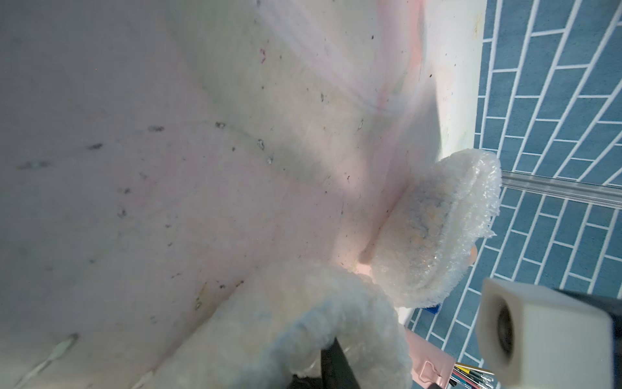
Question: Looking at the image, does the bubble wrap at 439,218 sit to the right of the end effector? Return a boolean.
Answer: true

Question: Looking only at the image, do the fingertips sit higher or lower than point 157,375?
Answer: higher

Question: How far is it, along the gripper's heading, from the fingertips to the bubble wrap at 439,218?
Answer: 11.4 centimetres

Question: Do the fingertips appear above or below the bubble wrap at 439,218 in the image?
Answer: below

